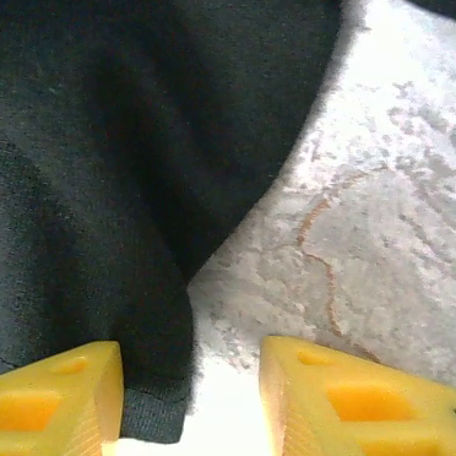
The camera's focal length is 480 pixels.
Question: How far off is the shirt at (61,69) from the hand's fingertips, in inches? Round it.
Answer: Around 2 inches, I'd say.

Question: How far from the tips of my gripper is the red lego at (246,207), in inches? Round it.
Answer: I can't spot any red lego.

